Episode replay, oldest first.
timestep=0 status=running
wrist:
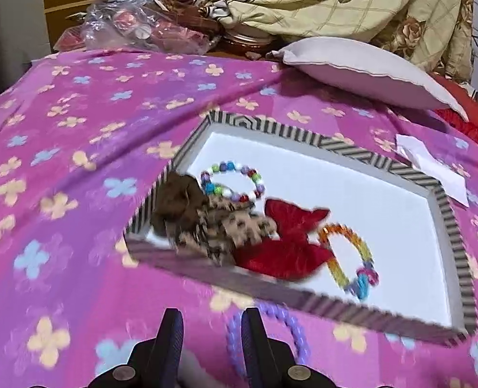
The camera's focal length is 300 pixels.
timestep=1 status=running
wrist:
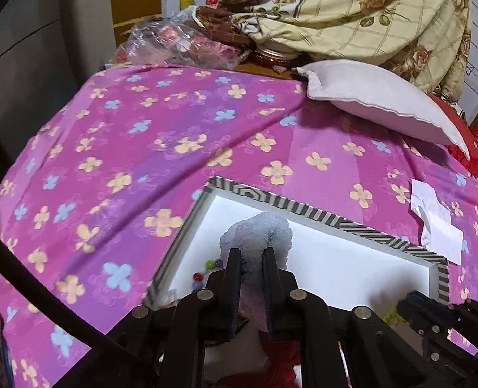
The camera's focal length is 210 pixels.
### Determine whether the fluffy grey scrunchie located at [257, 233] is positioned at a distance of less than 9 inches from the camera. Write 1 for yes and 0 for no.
1

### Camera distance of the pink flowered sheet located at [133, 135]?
About 13 inches

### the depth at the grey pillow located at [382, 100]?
About 10 inches

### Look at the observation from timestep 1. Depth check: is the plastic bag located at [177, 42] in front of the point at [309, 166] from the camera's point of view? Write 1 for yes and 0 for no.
0

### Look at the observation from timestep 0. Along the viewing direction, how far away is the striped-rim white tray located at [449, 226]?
About 12 inches

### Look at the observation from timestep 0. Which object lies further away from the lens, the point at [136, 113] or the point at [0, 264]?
The point at [136, 113]

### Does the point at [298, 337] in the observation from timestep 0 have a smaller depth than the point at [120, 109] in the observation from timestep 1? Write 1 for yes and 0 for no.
1

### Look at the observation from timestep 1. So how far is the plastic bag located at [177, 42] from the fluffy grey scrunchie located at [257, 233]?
About 29 inches

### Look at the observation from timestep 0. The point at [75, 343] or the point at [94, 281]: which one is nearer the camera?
The point at [75, 343]

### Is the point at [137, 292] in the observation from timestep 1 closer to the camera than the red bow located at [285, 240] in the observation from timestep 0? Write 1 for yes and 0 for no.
1

